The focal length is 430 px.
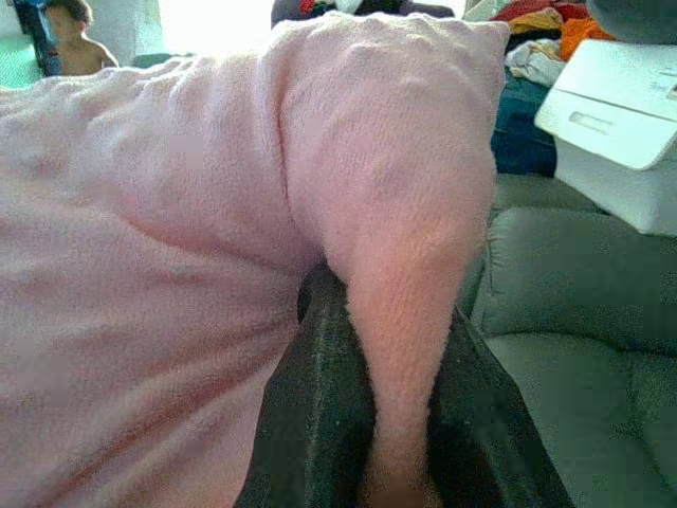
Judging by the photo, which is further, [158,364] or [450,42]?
[450,42]

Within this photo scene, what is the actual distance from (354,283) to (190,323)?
0.05 meters

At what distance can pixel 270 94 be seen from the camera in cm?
9.9

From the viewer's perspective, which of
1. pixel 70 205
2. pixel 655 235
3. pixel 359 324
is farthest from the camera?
pixel 655 235

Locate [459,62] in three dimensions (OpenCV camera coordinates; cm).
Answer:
(3.1, -4.8, 11.0)

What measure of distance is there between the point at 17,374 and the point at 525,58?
1.11m

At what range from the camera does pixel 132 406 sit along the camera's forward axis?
0.09m

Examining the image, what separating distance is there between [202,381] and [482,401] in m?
0.06

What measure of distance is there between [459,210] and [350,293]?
2.1 cm

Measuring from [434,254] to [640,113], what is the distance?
2.444 ft

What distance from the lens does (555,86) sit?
843mm

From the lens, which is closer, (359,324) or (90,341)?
(359,324)

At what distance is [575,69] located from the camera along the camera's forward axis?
2.646ft

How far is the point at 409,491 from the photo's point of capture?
6.1cm

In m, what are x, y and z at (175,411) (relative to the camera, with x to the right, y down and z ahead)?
(-0.035, 0.034, 0.091)

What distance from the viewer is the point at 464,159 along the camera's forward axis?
0.237 ft

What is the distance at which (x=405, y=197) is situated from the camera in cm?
6.7

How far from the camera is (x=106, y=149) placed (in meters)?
0.11

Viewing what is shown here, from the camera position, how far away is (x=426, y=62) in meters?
0.10

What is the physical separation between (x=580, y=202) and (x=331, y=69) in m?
0.82

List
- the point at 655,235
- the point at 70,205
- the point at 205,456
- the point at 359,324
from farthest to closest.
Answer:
the point at 655,235 > the point at 70,205 > the point at 205,456 > the point at 359,324

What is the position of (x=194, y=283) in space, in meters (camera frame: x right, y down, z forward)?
(-0.034, 0.008, 0.101)

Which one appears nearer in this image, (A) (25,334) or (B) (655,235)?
(A) (25,334)
